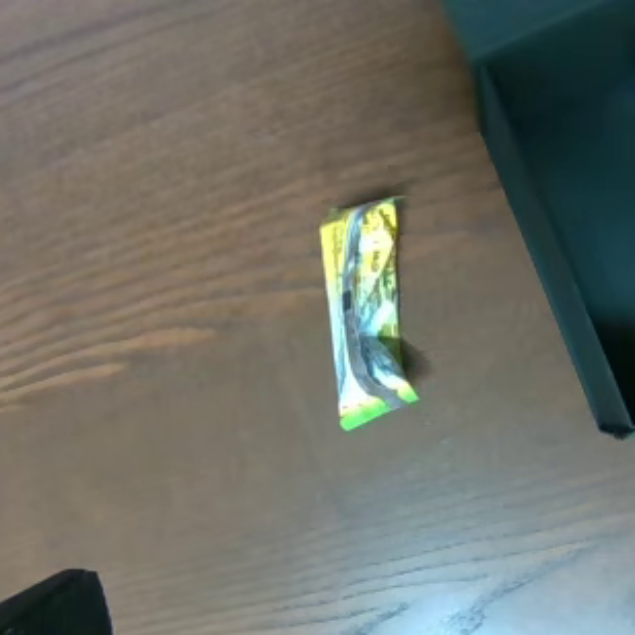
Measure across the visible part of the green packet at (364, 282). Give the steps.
Physical span ≈ 11.3 cm
Edges: (356, 206), (379, 415)
Span in pixels = sqrt((379 - 356)^2 + (415 - 206)^2) = 210 px
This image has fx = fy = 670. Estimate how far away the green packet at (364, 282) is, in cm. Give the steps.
Distance from the camera = focal length * physical span / span in pixels = 670 * 11.3 / 210 = 36.1 cm
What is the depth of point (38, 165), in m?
0.42
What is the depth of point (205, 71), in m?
0.41
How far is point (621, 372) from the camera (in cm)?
35.5
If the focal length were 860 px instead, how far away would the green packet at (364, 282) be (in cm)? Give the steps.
Distance from the camera = focal length * physical span / span in pixels = 860 * 11.3 / 210 = 46.3 cm
